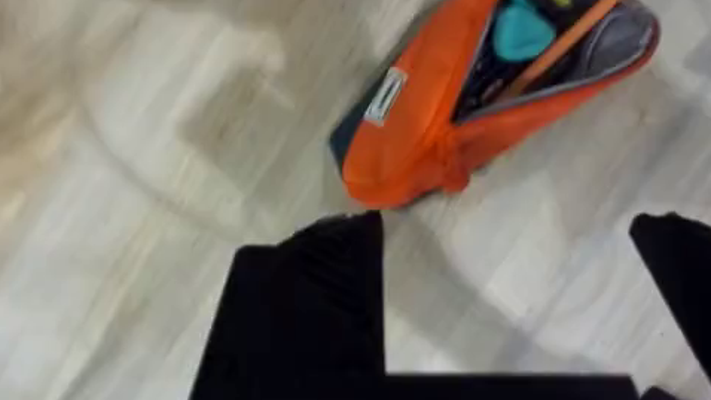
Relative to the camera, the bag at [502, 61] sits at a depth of 14 in.
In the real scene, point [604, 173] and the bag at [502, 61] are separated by 6 in, point to point.
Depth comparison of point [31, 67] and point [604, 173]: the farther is point [604, 173].
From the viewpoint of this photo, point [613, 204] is 17 in away.
